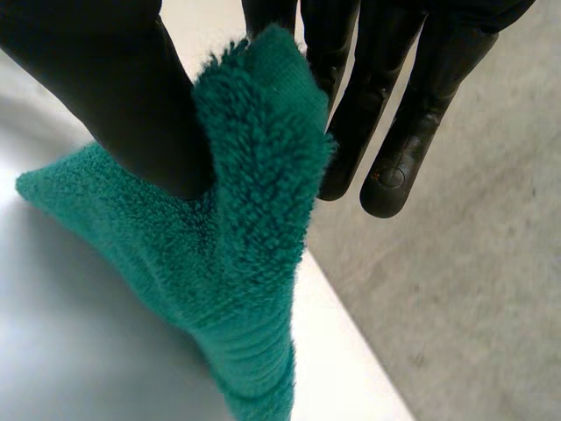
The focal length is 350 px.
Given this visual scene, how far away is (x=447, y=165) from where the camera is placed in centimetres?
70.6

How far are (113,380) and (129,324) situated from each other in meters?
0.054

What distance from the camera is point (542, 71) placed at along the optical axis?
64.8cm

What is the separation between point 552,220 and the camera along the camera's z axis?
595mm

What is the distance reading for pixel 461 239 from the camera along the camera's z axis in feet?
2.184

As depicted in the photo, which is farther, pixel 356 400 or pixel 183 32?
pixel 183 32

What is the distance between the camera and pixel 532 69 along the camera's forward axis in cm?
65.7

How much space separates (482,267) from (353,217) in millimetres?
274

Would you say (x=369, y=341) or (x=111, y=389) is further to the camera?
(x=369, y=341)

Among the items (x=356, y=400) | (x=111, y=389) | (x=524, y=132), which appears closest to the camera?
(x=111, y=389)

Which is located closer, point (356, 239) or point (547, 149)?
point (547, 149)

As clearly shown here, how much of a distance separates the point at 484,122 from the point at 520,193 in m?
0.158

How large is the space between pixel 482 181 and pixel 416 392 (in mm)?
424

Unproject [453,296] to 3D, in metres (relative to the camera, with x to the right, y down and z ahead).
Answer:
(0.335, 0.170, 0.653)

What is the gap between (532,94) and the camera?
0.649m

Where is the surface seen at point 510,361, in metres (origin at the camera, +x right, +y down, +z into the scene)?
(0.400, 0.265, 0.587)

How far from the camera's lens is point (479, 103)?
0.696 metres

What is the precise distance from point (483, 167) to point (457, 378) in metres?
0.399

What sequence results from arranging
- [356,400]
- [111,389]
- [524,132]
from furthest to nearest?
1. [524,132]
2. [356,400]
3. [111,389]

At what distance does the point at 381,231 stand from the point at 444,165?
187mm

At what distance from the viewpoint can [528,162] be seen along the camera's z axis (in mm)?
631

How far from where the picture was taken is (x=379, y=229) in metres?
0.758

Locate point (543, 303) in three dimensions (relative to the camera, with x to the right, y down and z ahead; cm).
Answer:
(45.1, 16.3, 57.8)
